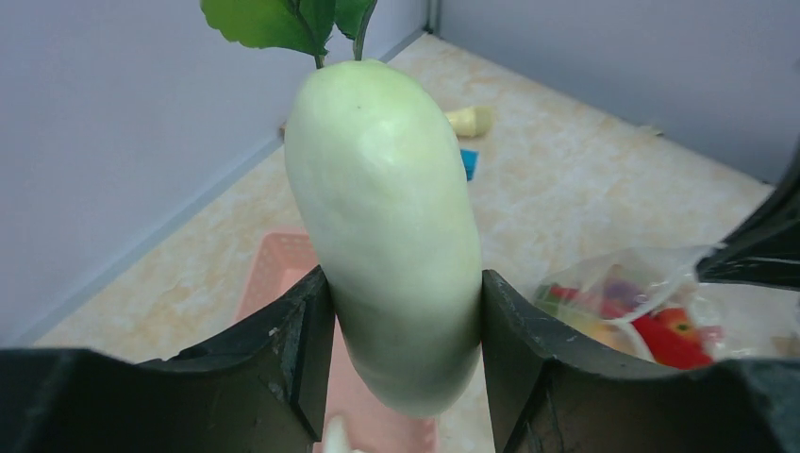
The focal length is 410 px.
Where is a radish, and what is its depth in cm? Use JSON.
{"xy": [374, 158], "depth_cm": 10.7}
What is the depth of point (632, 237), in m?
0.553
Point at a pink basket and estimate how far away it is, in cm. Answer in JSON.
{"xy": [381, 431], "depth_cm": 42.1}
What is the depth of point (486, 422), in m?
0.428
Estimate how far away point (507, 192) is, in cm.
59.3
